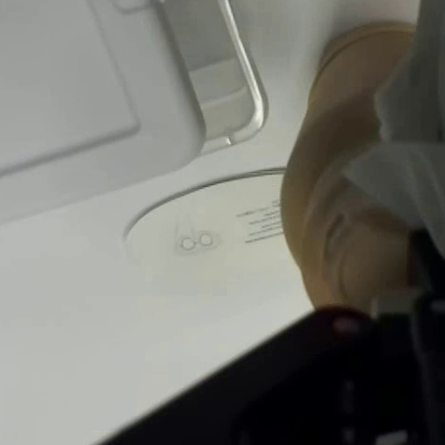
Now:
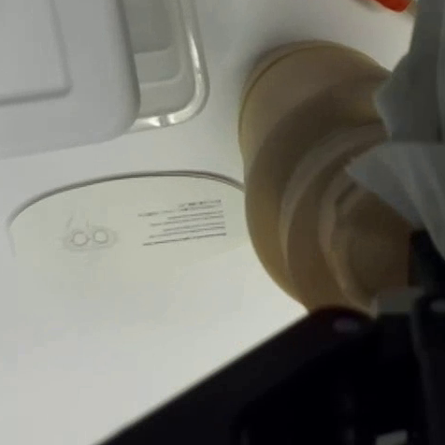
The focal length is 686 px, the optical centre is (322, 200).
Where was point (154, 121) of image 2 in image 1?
[225, 139]
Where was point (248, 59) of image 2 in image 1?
[317, 48]
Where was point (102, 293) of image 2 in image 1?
[216, 289]
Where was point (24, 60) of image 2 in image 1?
[96, 106]
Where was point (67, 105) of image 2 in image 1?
[140, 141]
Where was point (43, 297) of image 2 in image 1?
[165, 298]
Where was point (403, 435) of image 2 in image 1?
on the gripper
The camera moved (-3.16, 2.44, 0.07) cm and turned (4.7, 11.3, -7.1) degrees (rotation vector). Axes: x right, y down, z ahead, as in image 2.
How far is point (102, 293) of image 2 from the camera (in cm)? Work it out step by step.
Same point in image 1: (216, 289)
Lens distortion: small
With the camera's turn undone = (216, 289) rotated by (-4.7, -11.3, 7.1) degrees = (54, 330)
Parallax in x = 54 − 102 = -48 px
Pixels from centre = 54 − 322 = -268 px
Depth = (focal length × move right − pixels from centre × move ahead) / parallax = (686 × (-3.16) − (-268) × 0.07) / (-48) = (-2167.76 − (-18.76)) / (-48) = -2149 / (-48) = 44.8 cm
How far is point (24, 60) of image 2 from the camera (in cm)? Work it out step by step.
Same point in image 1: (96, 106)
Lens distortion: small
With the camera's turn undone = (96, 106) rotated by (-4.7, -11.3, 7.1) degrees = (-52, 119)
Parallax in x = -52 − 24 = -76 px
Pixels from centre = -52 − 322 = -374 px
Depth = (focal length × move right − pixels from centre × move ahead) / parallax = (686 × (-3.16) − (-374) × 0.07) / (-76) = (-2167.76 − (-26.18)) / (-76) = -2141.58 / (-76) = 28.2 cm
